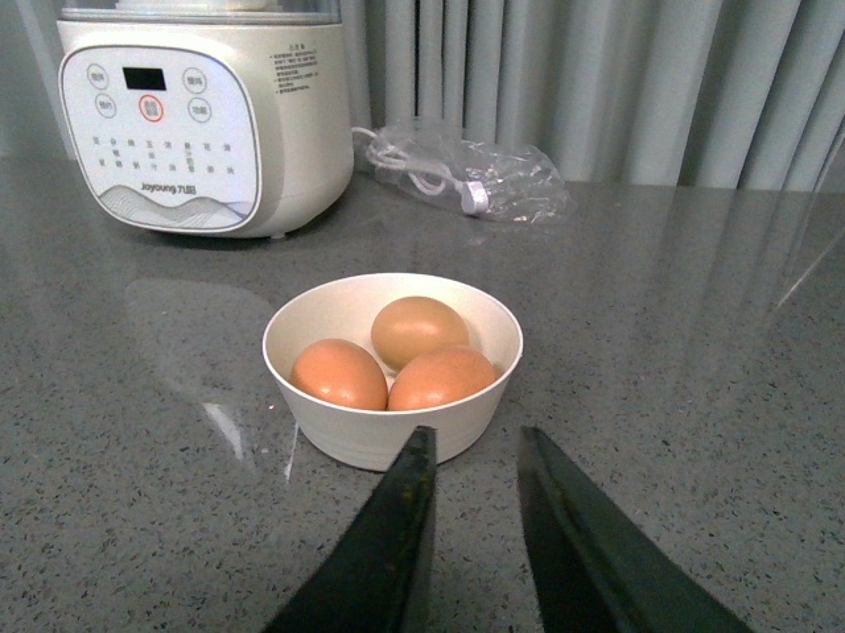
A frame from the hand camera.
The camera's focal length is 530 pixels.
How far apart sideways are the gripper tips and the white rice cooker, and in what direction (cm)? Answer in JSON. Positive means right.
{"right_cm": -16.0}

How far apart sideways are the gripper tips and the white bowl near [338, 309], and in what direction (cm)? Answer in JSON. Positive means right.
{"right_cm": -5.5}

How far apart sideways are the gripper tips and the egg near [333, 369], and in what direction (cm)? Answer in JSON. Use signs: + is right.
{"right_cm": -4.7}

Tell me the distance between the camera and the egg near [333, 369]. (Unit: cm) Answer in JSON.
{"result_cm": 22.8}

Report the white rice cooker's offset above or below the gripper's aim line in the tool frame. (Unit: cm) Answer in JSON. Use signs: + is down.
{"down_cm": -1.9}

Quick check: fingertips to the white bowl, along the approach axis, how far (cm)? Answer in JSON.
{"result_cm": 17.6}

